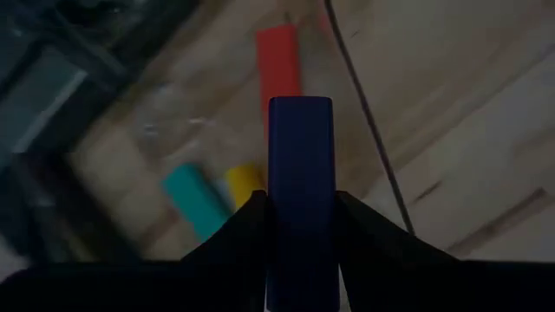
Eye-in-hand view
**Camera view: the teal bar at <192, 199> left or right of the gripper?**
left

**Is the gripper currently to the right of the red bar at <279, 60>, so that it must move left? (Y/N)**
Y.

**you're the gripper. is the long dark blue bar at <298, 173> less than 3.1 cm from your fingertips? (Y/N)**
Y.

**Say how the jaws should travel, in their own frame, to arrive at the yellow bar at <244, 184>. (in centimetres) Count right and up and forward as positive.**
(-3.3, -2.3, 6.9)

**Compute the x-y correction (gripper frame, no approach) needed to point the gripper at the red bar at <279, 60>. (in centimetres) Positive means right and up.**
(-1.0, 5.3)

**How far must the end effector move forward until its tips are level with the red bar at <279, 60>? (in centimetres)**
9.1

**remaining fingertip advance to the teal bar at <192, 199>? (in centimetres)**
8.1

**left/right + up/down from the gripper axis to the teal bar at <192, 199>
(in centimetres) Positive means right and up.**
(-7.2, -4.0)

